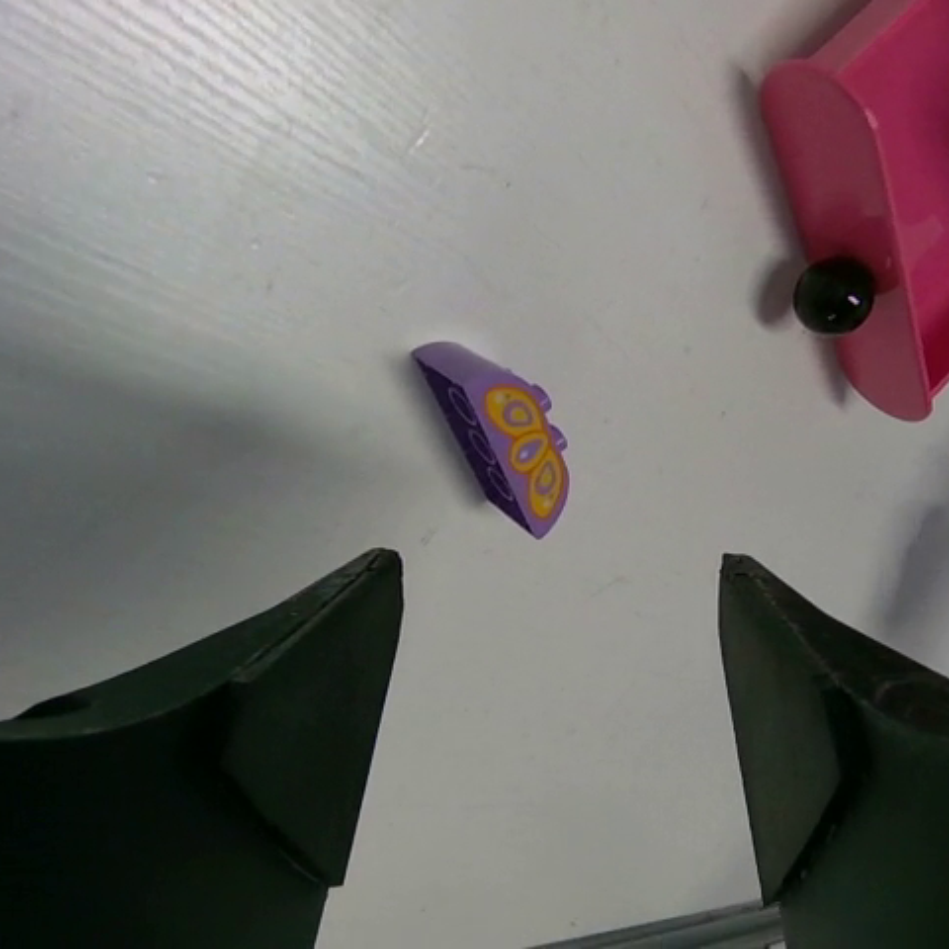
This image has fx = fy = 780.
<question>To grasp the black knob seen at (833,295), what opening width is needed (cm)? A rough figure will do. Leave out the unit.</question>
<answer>3</answer>
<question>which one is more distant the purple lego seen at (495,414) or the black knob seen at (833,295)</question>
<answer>black knob</answer>
